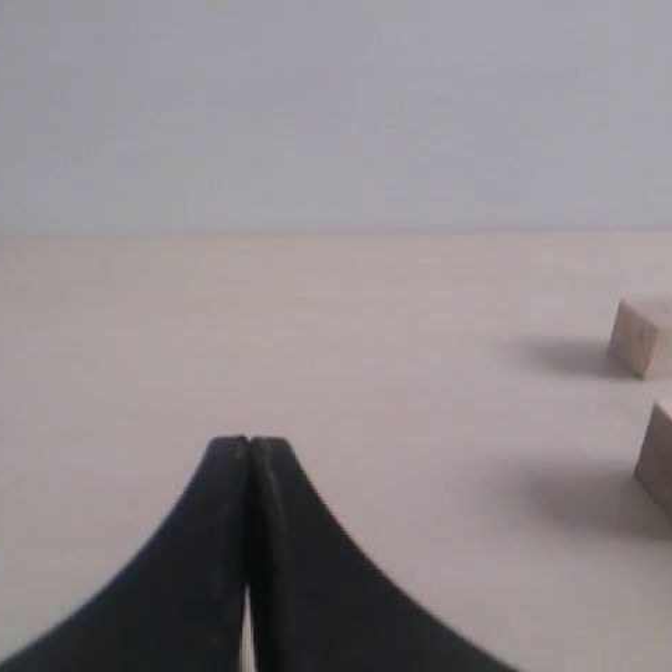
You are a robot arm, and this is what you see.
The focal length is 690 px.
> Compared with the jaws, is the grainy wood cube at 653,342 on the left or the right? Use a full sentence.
To center on the grainy wood cube at 653,342, the arm must translate right.
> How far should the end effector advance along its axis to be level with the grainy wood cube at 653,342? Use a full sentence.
Only counting the approach direction, the grainy wood cube at 653,342 is forward of the fingertip plane by 0.319 metres.
